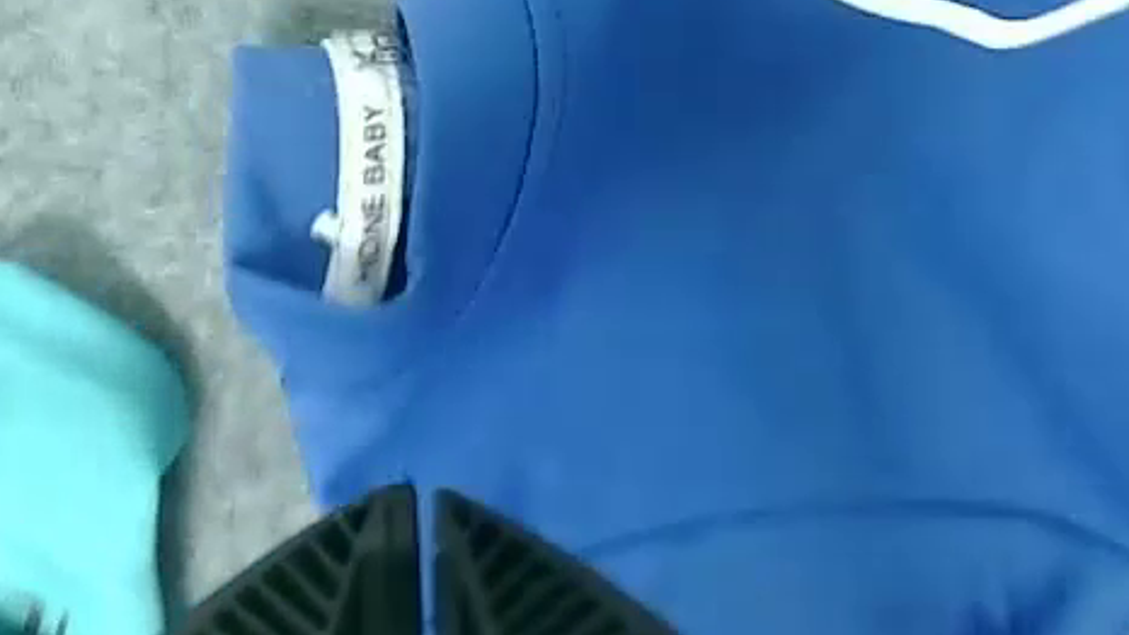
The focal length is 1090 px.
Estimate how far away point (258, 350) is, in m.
0.214
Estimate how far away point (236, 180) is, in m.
0.194
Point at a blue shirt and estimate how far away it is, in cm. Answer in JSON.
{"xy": [827, 292], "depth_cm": 19.4}
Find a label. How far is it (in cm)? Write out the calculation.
Pixel: (364, 226)
Edges: (353, 304), (368, 33)
Apparent size = sqrt((368 - 353)^2 + (304 - 33)^2) = 271 px
Real size ≈ 4.8 cm
Depth = focal length * real size / apparent size = 1090 * 4.8 / 271 = 19.3 cm
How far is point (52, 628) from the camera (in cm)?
20.2
